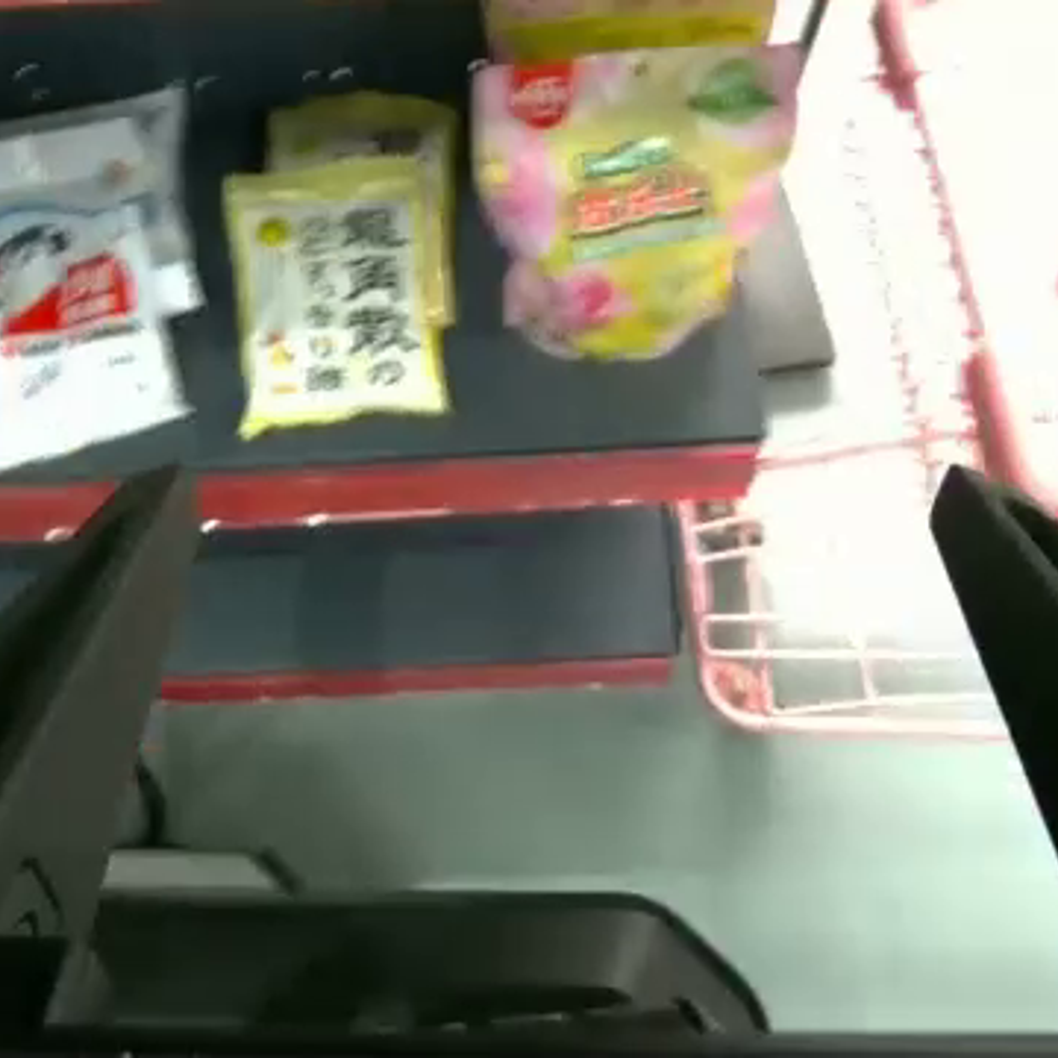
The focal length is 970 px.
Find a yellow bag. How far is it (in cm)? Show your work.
Location: (330, 251)
Endpoints: (238, 304), (422, 286)
Apparent size = √((422 − 238)² + (304 − 286)²) = 185 px
Physical size ≈ 12.2 cm
Depth = focal length × physical size / apparent size = 970 × 12.2 / 185 = 64.0 cm
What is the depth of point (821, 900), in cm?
100.0
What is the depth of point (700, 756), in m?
1.05
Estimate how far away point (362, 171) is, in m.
0.67
